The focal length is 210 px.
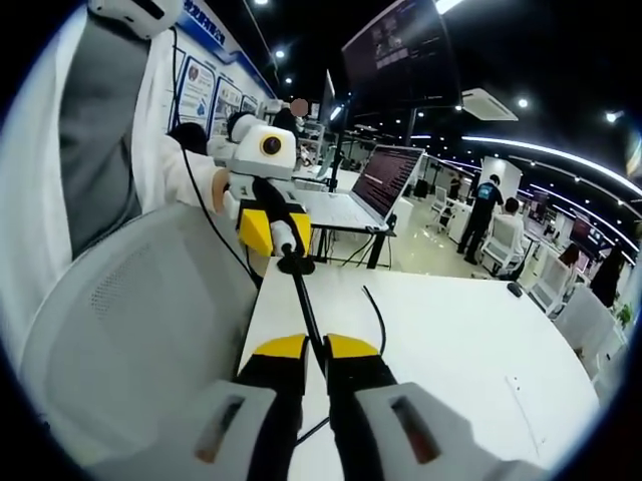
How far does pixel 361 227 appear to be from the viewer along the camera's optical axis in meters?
0.549

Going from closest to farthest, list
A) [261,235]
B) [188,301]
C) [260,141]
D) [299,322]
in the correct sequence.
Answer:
1. [261,235]
2. [260,141]
3. [188,301]
4. [299,322]

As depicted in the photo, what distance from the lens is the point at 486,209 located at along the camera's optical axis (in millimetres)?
2626

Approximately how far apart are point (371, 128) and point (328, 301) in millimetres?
4925

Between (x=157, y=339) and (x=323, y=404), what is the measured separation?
245 millimetres

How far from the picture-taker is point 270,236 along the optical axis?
0.165 m

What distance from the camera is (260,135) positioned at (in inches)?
8.39

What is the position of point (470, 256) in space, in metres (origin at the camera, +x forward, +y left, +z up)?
(2.913, -2.543, -0.239)

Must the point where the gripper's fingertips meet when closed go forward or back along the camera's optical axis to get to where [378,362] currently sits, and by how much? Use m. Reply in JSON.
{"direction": "back", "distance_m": 0.050}

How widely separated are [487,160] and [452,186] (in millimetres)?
1490

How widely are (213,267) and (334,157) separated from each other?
1.334 m

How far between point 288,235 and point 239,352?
28.1cm

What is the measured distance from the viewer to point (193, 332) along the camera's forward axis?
9.72 inches

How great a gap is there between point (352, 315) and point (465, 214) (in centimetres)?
405.7

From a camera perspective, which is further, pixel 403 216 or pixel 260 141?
pixel 403 216

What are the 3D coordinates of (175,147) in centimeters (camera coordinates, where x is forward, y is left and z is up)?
(28.0, 25.5, 16.5)

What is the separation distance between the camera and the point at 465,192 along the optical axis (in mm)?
4708

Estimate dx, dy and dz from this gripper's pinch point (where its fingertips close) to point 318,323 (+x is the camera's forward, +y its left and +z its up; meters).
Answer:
(0.279, 0.008, -0.102)

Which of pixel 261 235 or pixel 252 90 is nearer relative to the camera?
pixel 261 235

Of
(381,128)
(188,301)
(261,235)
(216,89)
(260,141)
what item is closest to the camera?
(261,235)

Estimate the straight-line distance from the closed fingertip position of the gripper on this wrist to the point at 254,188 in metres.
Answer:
0.160

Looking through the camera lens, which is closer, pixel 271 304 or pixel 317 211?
pixel 271 304

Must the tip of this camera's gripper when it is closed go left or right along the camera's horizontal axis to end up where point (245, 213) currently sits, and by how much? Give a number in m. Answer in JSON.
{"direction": "left", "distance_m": 0.067}

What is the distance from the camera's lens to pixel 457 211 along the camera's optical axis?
11.960 ft

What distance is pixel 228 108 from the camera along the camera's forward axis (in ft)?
7.464

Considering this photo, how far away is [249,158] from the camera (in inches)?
8.58

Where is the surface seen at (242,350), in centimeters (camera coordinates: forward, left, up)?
(33.3, 14.3, -19.9)
